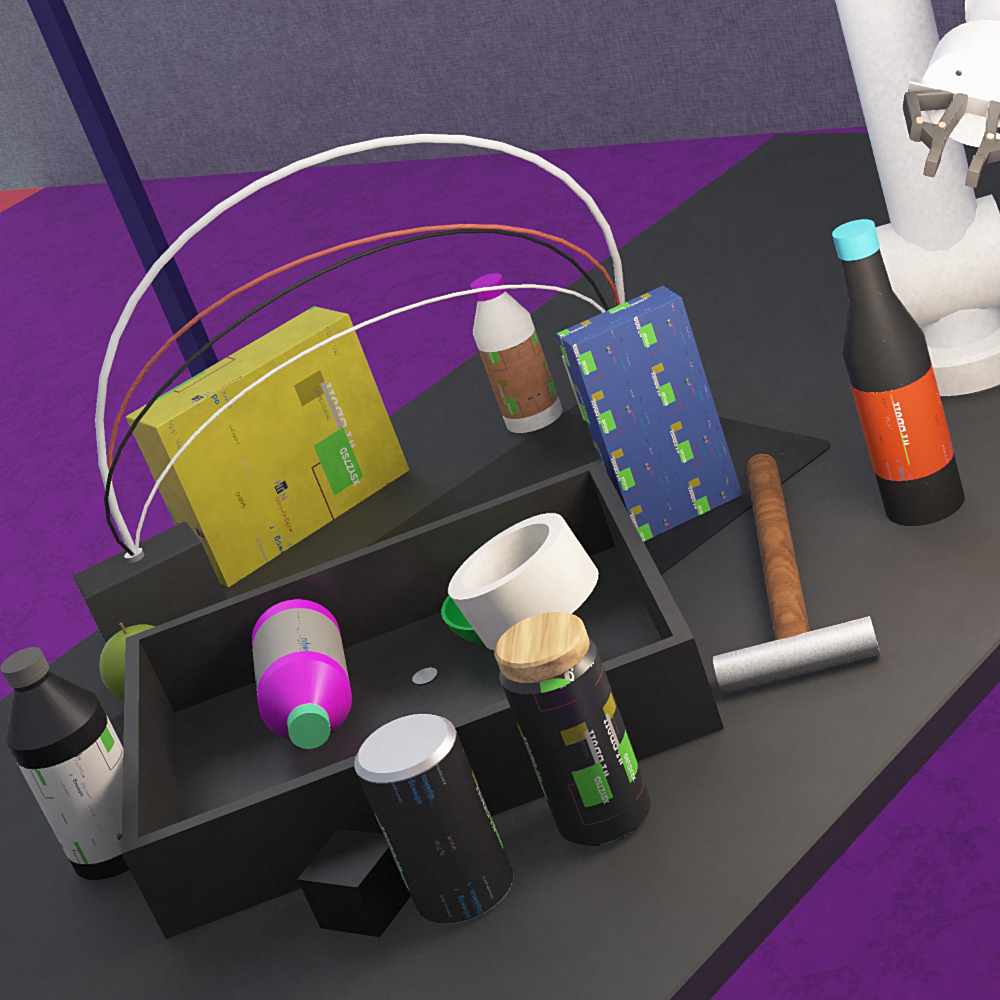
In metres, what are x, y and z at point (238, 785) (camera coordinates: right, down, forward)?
(-0.193, 0.210, 1.461)

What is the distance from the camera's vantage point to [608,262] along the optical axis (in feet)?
7.048

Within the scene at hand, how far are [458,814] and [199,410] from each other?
2.010 ft

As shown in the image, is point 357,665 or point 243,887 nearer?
point 243,887

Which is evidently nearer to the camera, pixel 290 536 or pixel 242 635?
pixel 242 635

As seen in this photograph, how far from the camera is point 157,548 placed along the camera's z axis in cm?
166.7

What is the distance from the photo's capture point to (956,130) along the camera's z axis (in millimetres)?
1348

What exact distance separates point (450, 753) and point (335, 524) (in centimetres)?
62.7

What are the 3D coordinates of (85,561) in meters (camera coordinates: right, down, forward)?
(-0.768, 0.114, 3.675)

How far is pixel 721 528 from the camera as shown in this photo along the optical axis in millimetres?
1567

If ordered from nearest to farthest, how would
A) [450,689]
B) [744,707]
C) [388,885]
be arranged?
1. [388,885]
2. [744,707]
3. [450,689]

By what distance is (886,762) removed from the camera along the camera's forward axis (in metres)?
1.248

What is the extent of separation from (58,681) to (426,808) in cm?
32.5

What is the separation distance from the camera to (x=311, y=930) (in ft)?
4.225

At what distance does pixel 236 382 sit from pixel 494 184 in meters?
3.187

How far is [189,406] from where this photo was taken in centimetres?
170.4

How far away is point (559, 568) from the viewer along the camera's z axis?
1.409 metres
